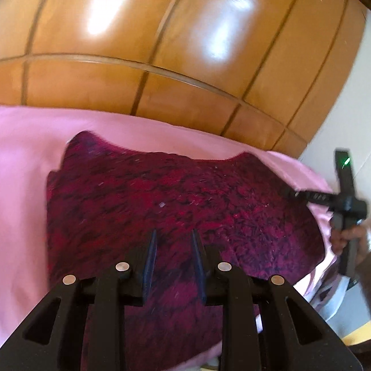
Which one is less deep in the scene, the spot at (x=245, y=87) or the wooden wardrobe seen at (x=174, y=57)? Answer in JSON.
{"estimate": "wooden wardrobe seen at (x=174, y=57)"}

What is the Euclidean distance between the spot at (x=173, y=132) and the wooden wardrobe seen at (x=174, y=57), in cm? Roughly is fine. Answer in JSON.
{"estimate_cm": 23}

ok so the spot at (x=125, y=57) and the spot at (x=231, y=270), which one is further away from the camera in this shot
Answer in JSON.
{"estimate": "spot at (x=125, y=57)"}

Could you check if the spot at (x=118, y=125) is closer to the camera than 22 cm? Answer in JSON.
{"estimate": false}

The spot at (x=120, y=135) — depth, in cm? Roughly is fine. Answer in JSON.
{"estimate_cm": 34}

